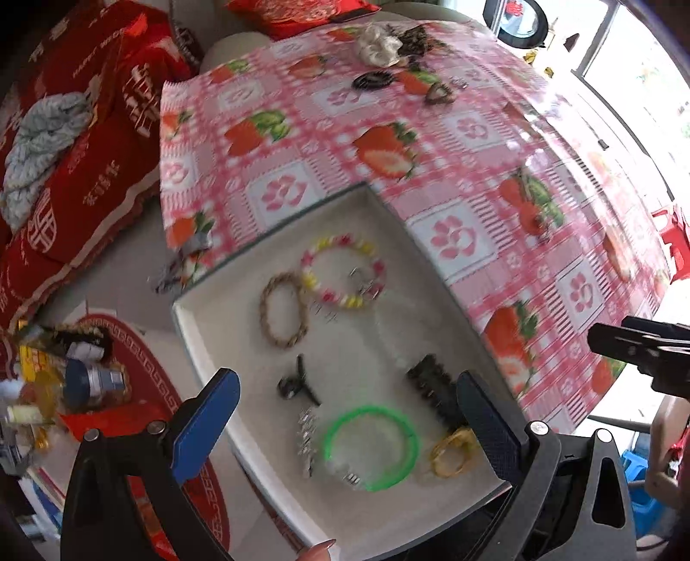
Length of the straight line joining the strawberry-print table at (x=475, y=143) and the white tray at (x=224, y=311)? 339 millimeters
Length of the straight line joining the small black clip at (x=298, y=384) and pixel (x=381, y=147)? 254 millimeters
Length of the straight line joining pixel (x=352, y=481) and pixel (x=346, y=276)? 175 millimeters
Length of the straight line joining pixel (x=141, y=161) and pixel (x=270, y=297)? 907 millimeters
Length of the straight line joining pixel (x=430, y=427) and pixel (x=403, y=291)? 117 millimeters
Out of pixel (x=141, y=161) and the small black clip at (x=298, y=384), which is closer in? The small black clip at (x=298, y=384)
